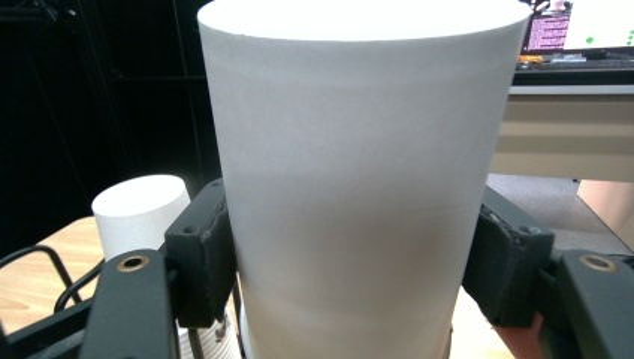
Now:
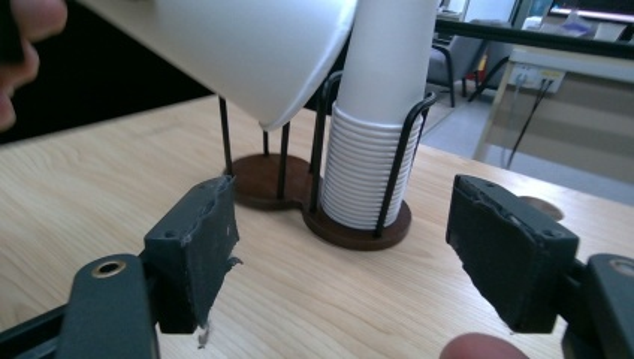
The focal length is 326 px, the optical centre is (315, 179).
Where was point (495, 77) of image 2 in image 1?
hidden
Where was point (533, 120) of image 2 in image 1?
hidden
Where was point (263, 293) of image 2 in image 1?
out of view
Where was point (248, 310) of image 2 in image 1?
out of view
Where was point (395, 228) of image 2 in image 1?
out of view
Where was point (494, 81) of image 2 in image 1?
hidden
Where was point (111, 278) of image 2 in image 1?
on the gripper
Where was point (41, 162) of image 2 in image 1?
out of view
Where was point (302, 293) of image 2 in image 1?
out of view
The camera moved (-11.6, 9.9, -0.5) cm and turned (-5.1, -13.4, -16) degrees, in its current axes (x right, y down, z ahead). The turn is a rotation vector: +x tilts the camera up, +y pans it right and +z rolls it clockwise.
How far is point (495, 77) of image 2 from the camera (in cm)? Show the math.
Same point in image 1: hidden, so can't triangulate
Estimated depth ≈ 325.6 cm
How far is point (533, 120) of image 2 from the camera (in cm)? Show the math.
Same point in image 1: hidden, so can't triangulate
Estimated depth ≈ 132.2 cm
